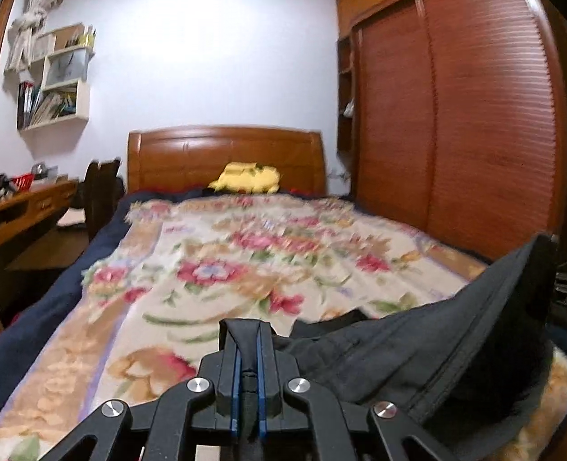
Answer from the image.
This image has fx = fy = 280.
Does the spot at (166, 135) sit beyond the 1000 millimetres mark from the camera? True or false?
True
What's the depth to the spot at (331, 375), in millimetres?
149 millimetres
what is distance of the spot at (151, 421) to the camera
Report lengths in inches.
2.2 inches
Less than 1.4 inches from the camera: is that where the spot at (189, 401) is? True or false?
False
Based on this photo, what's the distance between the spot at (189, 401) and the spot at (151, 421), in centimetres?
1.3 centimetres
